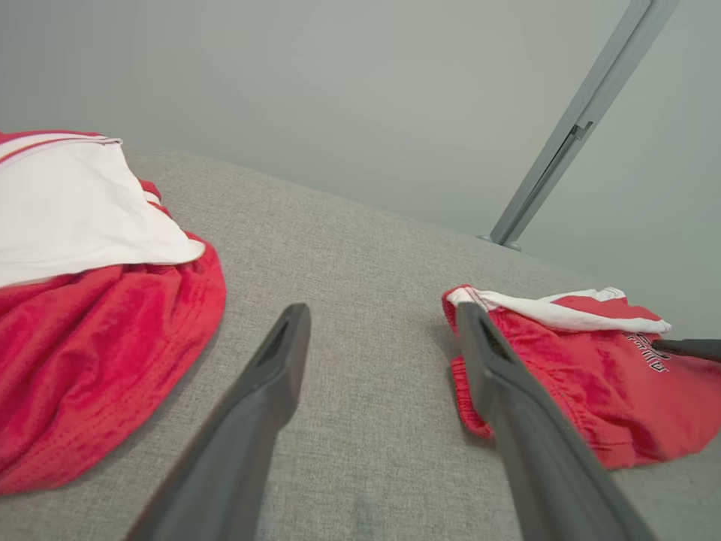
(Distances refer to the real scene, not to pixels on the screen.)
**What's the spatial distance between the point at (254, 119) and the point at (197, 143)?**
Roughly 11.7cm

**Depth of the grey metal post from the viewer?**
Roughly 61.2cm

